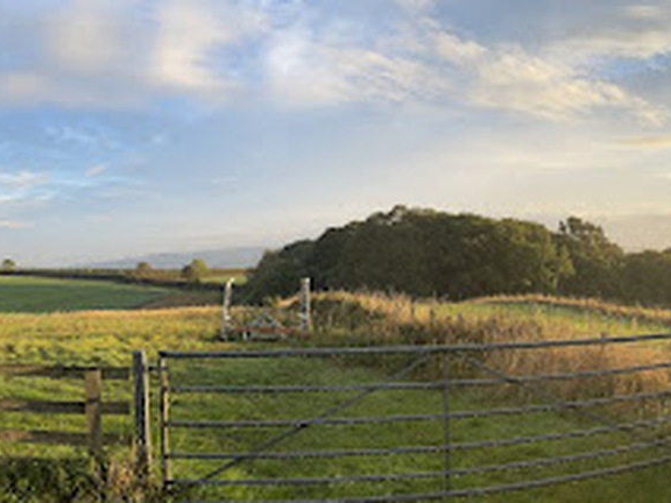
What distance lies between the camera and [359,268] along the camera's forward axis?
61340mm

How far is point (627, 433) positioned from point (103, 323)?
26777 millimetres

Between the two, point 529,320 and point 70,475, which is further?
point 529,320

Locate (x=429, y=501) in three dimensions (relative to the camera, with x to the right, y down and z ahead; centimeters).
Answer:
(120, 320, 902)

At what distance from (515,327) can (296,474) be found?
12.2 m

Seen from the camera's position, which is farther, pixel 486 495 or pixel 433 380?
pixel 433 380

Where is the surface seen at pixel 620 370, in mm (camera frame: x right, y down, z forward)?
(3826, 1604, 9470)

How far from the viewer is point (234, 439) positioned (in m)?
12.6

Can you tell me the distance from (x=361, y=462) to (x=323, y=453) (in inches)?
103

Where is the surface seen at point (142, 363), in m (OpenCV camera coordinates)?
(-2.27, 1.32, 8.32)

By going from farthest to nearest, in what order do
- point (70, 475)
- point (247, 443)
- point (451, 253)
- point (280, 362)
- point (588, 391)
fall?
point (451, 253)
point (280, 362)
point (588, 391)
point (247, 443)
point (70, 475)

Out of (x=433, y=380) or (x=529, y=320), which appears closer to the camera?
(x=433, y=380)

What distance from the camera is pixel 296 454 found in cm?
813

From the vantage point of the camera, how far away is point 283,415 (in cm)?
1474

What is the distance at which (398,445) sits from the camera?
12404 mm

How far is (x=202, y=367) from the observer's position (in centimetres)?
2016

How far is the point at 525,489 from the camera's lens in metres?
9.32

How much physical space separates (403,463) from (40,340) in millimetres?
18910

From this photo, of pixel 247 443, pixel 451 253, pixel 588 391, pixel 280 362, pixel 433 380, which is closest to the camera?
pixel 247 443

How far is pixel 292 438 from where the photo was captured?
12.7m

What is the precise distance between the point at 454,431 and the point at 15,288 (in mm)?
73617

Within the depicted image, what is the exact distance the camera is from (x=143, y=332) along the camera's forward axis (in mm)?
28732

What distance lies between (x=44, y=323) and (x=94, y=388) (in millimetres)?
29825
